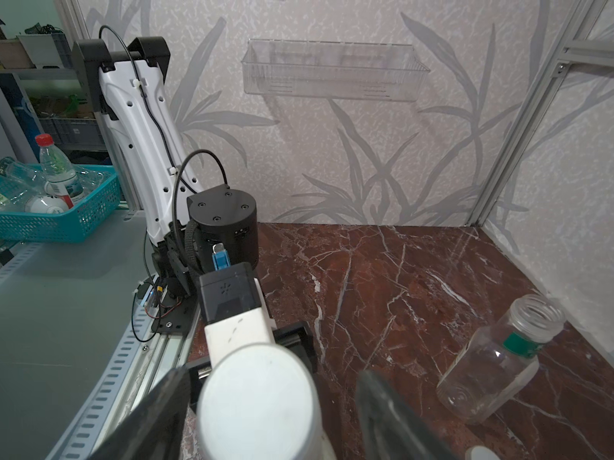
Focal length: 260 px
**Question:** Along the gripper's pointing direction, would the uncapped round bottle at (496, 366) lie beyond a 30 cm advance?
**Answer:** Nope.

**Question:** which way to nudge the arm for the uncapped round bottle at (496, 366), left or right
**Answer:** Right.

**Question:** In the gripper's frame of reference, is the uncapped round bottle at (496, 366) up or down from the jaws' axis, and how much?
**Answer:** Down: 18.1 cm.

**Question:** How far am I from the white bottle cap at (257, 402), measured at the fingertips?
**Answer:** 1.6 cm.

